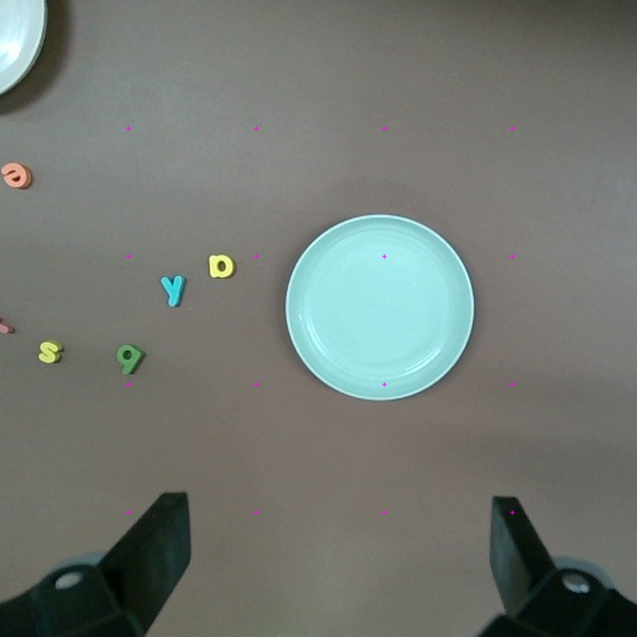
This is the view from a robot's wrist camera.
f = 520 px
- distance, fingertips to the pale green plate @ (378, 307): 0.41 metres.
